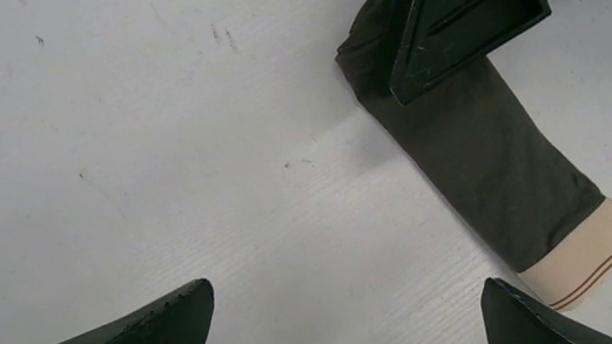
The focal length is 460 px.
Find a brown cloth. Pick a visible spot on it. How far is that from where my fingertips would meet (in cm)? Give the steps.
Where the fingertips would meet: pixel (348, 287), depth ≈ 14.8 cm
Brown cloth: pixel (469, 134), depth ≈ 30.1 cm
Ahead = object depth - fingertip depth = 30.1 - 14.8 = 15.3 cm
Right of the fingertips ≈ 7.1 cm
Down from the fingertips ≈ -7.5 cm
Straight-line distance = √(ahead² + right² + down²) = √(15.3² + 7.1² + (-7.5)²) = 18.5 cm
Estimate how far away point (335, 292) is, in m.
0.293
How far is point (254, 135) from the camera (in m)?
0.297
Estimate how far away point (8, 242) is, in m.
0.267
